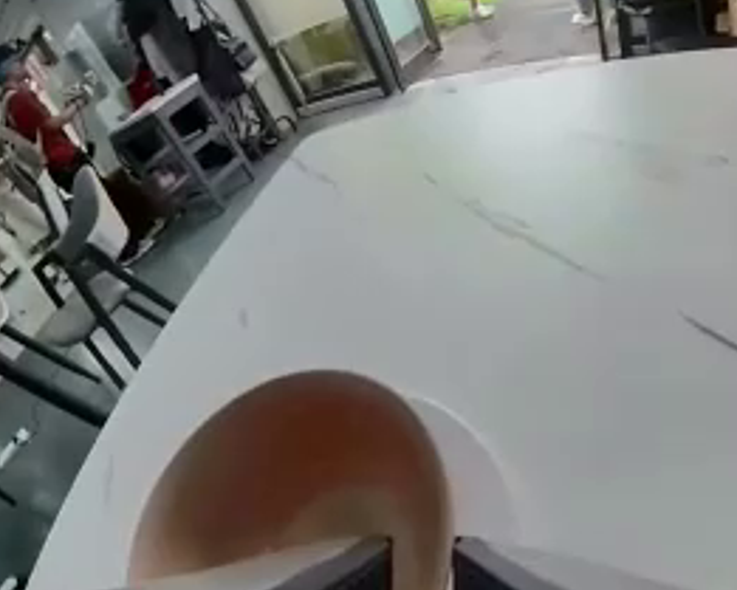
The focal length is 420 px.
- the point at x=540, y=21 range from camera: 2923 mm
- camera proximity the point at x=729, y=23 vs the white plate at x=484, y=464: the white plate at x=484, y=464
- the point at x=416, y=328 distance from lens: 224 mm
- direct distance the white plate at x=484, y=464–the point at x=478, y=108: 362 mm
